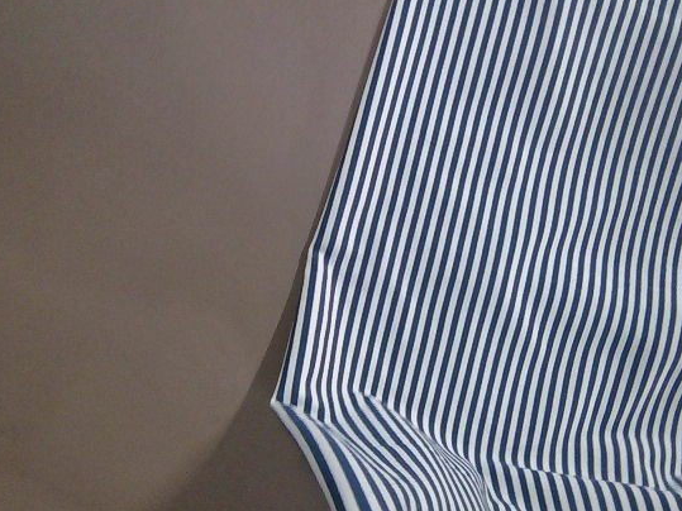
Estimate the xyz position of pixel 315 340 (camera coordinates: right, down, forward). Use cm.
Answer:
(-1.2, 4.0, 27.3)

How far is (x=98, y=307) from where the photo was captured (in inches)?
10.30

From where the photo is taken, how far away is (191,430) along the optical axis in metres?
0.27

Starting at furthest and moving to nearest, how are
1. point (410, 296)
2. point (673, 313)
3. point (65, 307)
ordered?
point (673, 313) > point (410, 296) > point (65, 307)

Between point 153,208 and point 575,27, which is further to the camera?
point 575,27

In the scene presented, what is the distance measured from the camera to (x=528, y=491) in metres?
0.30

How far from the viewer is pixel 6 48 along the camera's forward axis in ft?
0.86

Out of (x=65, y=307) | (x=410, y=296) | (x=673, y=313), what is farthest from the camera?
(x=673, y=313)

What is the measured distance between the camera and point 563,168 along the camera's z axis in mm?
315

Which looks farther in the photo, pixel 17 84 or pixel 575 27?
pixel 575 27

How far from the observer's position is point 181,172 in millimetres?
270

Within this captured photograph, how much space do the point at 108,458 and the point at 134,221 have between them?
0.10 meters

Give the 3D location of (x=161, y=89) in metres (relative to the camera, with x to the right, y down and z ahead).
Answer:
(-0.081, -0.075, 0.271)

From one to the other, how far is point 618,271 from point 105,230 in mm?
263

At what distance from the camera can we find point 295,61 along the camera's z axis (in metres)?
0.28

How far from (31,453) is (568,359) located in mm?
264

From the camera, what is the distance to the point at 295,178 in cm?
27.6

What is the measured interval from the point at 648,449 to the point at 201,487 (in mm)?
241

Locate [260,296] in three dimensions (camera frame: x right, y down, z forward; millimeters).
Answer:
(-37, 19, 271)

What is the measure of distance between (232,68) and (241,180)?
0.05m

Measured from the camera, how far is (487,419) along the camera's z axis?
11.88 inches

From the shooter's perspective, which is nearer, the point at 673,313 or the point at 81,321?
the point at 81,321

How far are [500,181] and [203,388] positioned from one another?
180 mm
